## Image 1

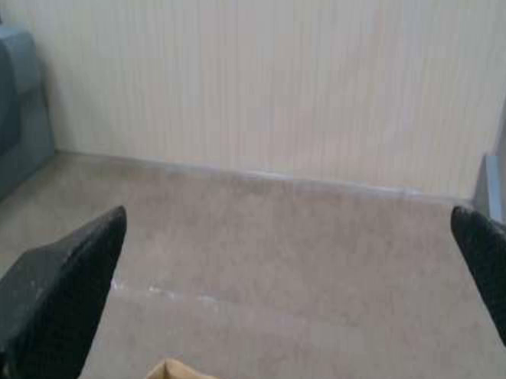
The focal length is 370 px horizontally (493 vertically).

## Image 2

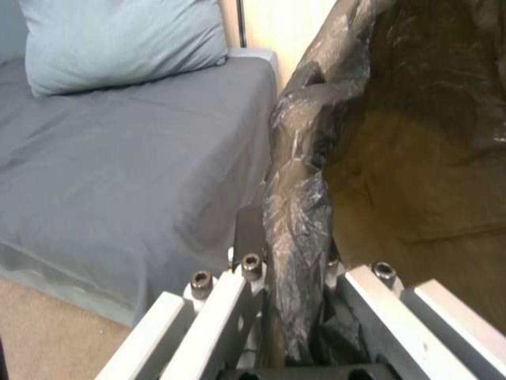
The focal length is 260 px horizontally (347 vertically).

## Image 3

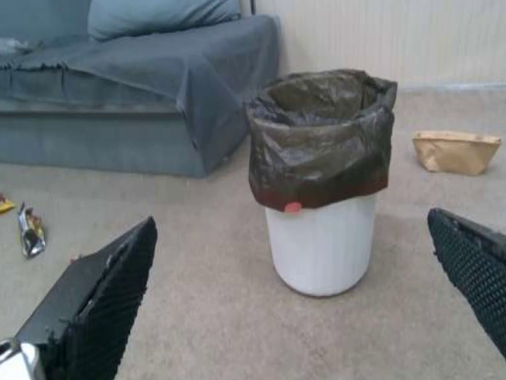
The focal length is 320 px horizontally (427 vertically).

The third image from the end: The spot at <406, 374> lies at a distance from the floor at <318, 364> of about 144 millimetres.
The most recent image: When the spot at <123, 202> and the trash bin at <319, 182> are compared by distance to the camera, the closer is the trash bin at <319, 182>.
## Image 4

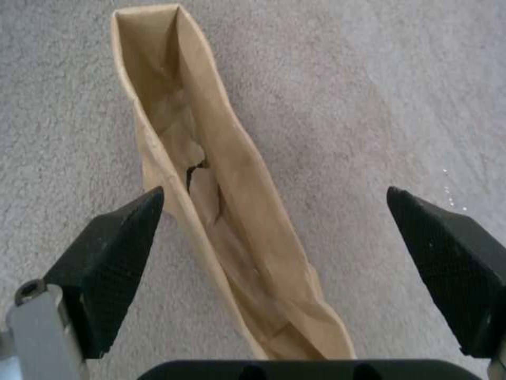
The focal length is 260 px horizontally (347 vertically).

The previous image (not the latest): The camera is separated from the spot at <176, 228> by 821 millimetres.
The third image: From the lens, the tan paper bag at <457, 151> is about 841 millimetres away.
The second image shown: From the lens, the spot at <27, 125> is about 700 millimetres away.
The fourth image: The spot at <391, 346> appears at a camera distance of 234 millimetres.
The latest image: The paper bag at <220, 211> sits 191 millimetres from the camera.
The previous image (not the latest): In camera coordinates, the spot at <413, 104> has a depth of 1315 millimetres.
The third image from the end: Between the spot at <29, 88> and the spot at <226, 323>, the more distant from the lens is the spot at <29, 88>.
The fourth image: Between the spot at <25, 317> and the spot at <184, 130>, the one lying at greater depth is the spot at <184, 130>.
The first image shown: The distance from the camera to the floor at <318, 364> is 604 millimetres.
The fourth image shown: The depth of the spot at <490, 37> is 305 millimetres.
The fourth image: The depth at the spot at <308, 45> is 238 millimetres.
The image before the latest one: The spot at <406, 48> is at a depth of 1412 millimetres.
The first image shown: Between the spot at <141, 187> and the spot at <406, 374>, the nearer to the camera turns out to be the spot at <406, 374>.
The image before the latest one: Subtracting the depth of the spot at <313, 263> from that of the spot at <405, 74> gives 891 millimetres.
